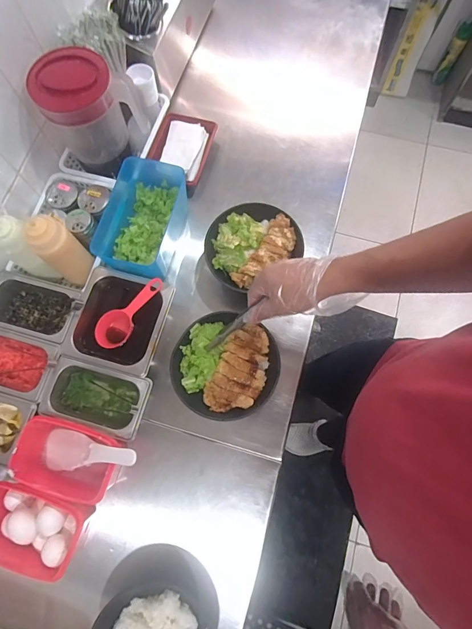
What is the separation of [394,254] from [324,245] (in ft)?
1.10

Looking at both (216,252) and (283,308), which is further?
(216,252)

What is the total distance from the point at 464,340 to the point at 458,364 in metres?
0.04

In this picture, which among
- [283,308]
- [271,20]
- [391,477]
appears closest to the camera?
[391,477]

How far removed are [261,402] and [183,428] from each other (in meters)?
0.16

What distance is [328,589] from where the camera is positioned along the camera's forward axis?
4.011 feet

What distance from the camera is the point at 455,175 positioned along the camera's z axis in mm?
1544

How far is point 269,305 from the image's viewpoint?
49.0 centimetres

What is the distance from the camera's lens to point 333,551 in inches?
49.20

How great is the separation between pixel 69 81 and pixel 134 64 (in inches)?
6.59

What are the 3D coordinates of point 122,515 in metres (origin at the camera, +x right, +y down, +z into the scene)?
(-0.198, 0.352, 0.615)

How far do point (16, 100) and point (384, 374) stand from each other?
0.73m

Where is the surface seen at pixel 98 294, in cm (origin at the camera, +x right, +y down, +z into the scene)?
(-25.5, -3.7, 65.5)

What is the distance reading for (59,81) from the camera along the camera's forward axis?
1.918ft

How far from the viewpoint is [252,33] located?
3.313 ft

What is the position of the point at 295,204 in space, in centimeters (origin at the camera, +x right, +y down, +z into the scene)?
(12.9, -23.9, 76.5)

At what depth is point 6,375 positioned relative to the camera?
2.154ft

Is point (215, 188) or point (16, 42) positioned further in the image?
point (215, 188)

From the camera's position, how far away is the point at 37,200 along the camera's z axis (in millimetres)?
709

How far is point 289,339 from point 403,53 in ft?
5.53

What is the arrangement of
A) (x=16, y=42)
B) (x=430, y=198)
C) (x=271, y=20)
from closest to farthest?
(x=16, y=42) < (x=271, y=20) < (x=430, y=198)

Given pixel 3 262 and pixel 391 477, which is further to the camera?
pixel 3 262

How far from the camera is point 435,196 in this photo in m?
1.53
